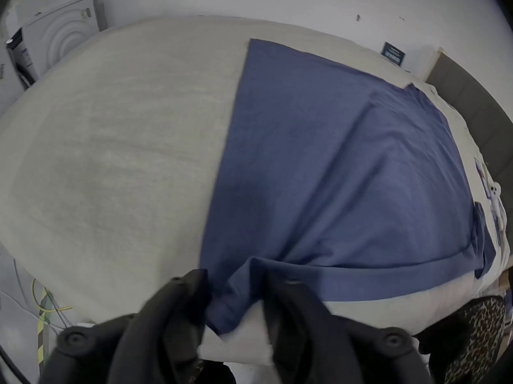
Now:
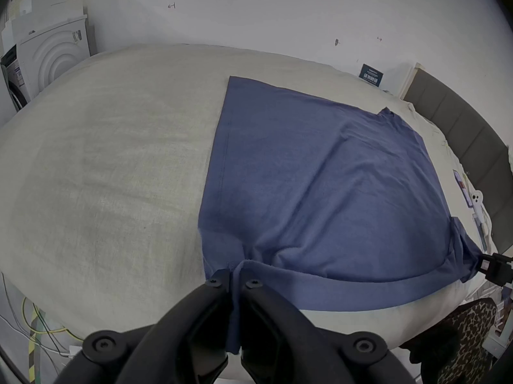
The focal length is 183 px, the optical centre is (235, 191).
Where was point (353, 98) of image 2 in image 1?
[377, 71]
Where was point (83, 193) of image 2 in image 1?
[89, 150]
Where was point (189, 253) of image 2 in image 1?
[207, 209]
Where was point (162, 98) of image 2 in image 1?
[178, 58]
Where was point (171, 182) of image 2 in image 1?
[188, 133]
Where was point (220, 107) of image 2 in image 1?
[241, 65]
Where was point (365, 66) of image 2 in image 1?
[386, 44]
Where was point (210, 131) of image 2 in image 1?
[231, 85]
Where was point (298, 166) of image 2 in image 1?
[329, 123]
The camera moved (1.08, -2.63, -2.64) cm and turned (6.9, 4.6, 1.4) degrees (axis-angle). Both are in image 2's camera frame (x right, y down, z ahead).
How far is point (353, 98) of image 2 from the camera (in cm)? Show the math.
Same point in image 1: (377, 71)
Lens distortion: too large to triangulate
Depth by eye: about 47.7 cm
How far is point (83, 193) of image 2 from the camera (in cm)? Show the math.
Same point in image 1: (89, 150)
Lens distortion: too large to triangulate
Depth by eye: about 17.8 cm
